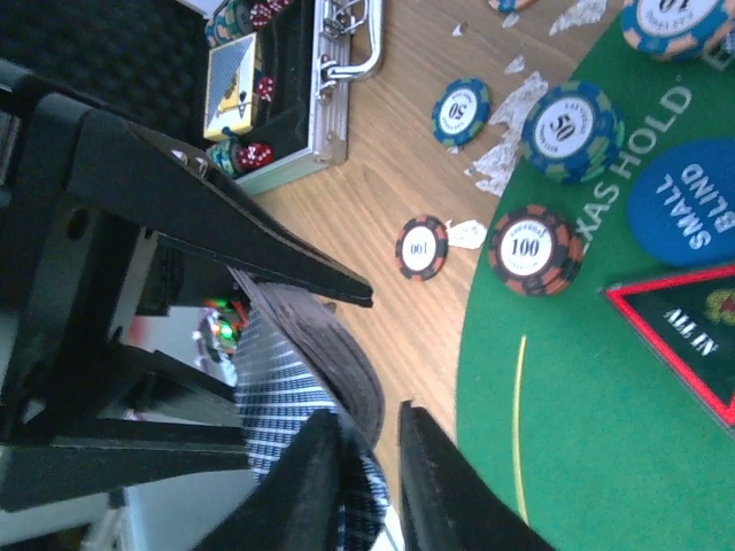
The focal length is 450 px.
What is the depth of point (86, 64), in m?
0.41
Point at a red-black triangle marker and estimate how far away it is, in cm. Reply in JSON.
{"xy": [689, 334], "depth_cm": 16.0}
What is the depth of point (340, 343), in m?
0.10
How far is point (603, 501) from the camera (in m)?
0.19
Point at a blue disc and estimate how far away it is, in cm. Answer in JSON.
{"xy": [689, 202], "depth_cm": 16.8}
